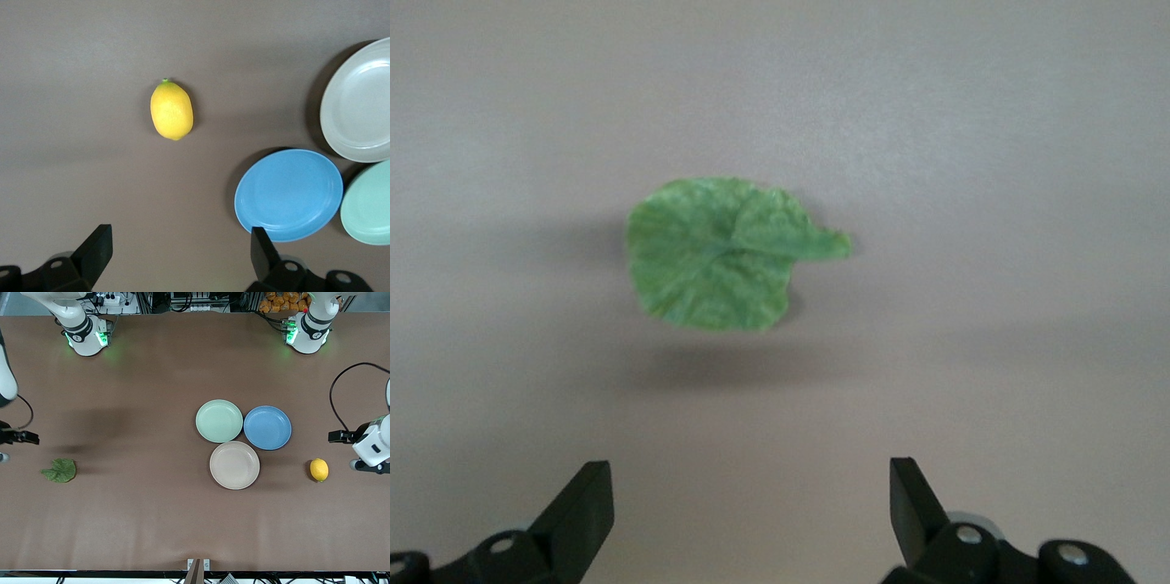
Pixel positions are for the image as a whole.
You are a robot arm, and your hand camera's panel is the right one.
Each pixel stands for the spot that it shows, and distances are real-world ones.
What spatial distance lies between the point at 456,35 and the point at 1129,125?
1.433 ft

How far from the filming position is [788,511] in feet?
1.201

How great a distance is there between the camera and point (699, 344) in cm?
33.9

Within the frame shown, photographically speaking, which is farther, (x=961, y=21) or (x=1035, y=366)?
(x=1035, y=366)

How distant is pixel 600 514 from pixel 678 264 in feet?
0.675

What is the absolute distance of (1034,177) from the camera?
0.312 m

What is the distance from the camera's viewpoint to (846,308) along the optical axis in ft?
1.091

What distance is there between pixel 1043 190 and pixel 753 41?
0.702 feet

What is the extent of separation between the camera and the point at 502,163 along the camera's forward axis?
31.4cm

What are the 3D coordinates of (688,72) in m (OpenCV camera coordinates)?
(-0.061, -0.142, 0.301)

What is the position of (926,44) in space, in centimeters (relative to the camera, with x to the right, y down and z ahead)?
(9.0, -15.8, 29.6)

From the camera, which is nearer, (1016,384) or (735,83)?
(735,83)

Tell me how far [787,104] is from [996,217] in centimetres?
15.9

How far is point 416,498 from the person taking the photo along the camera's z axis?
0.366 meters

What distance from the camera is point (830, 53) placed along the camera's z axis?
29.8 centimetres

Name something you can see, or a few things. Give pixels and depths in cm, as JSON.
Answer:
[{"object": "lettuce", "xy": [713, 260], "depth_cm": 32.5}]

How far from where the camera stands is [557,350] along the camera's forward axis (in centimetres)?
34.1
